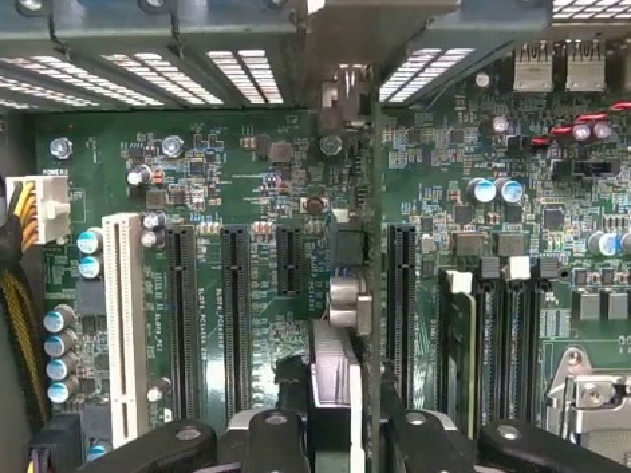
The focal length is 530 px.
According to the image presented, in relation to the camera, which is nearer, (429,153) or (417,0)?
(417,0)

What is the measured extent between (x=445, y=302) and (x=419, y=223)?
3.0 centimetres

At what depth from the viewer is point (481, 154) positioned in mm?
195

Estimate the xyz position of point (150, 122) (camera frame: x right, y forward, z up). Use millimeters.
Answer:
(-61, 192, 42)

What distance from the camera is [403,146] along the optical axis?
19.4cm

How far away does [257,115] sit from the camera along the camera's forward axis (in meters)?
0.192

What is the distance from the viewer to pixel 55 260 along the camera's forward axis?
0.198 metres

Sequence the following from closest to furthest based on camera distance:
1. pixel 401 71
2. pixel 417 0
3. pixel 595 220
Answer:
pixel 417 0
pixel 401 71
pixel 595 220

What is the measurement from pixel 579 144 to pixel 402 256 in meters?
0.077

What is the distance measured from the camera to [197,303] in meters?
0.200

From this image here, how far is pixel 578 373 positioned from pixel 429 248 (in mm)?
75

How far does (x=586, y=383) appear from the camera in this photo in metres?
0.203

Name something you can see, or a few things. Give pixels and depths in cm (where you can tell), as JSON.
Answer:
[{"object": "green motherboard", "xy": [229, 165], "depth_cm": 19.4}, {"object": "gpu", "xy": [343, 326]}, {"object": "memory sticks", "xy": [462, 353], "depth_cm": 18.1}]

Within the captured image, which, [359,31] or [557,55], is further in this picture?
[557,55]

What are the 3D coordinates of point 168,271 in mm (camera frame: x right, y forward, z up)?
(-55, 197, -13)

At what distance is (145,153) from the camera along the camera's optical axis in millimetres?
193

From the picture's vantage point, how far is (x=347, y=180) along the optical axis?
0.195m
